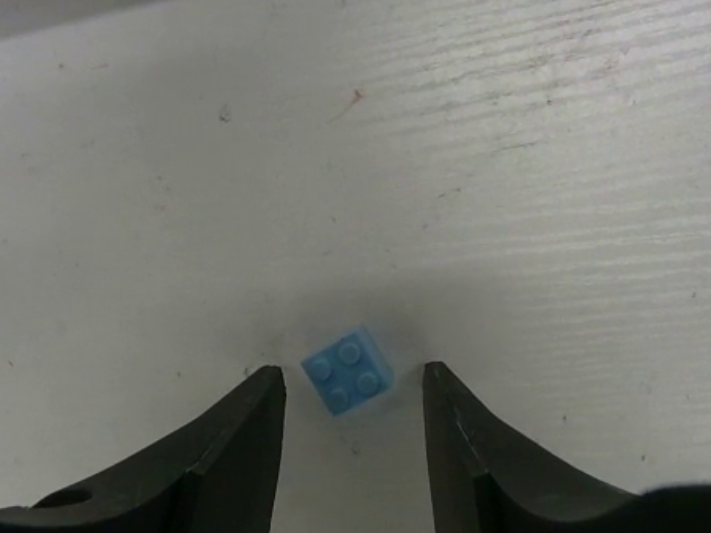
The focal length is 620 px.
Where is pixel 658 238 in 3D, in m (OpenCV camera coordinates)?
(0.069, -0.006, 0.139)

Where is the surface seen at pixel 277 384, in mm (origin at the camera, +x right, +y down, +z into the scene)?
(-18, 27, 143)

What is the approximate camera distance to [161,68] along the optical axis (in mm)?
154

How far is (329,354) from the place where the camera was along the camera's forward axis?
0.145 meters

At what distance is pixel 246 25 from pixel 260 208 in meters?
0.043

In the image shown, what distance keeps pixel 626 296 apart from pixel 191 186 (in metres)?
0.108

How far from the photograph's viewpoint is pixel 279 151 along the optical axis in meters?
0.152

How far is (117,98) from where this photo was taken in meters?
0.157

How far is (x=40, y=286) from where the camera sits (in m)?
0.165

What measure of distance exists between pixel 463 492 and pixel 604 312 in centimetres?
7.0

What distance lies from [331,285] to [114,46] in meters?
0.079

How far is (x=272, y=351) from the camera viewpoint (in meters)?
0.156

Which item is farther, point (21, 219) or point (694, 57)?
point (21, 219)

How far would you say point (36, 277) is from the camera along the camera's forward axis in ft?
0.541

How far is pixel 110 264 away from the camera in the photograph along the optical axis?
16.1cm

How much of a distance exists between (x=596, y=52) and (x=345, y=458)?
113 millimetres

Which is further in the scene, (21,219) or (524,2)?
(21,219)

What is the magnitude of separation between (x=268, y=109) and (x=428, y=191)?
4.3 centimetres

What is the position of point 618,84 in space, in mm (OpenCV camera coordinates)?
(59, -41, 138)

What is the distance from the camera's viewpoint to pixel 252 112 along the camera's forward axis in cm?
15.2
